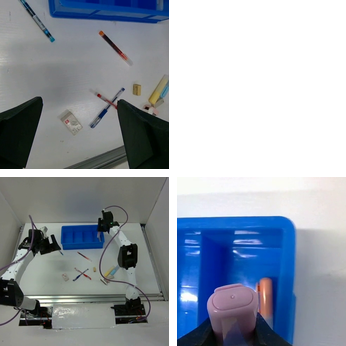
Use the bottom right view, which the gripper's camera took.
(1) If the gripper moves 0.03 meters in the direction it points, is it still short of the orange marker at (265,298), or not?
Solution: Yes.
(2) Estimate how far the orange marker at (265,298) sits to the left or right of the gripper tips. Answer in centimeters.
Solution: Right 2.9 centimeters.
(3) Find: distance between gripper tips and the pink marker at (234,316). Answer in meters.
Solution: About 0.047 meters.
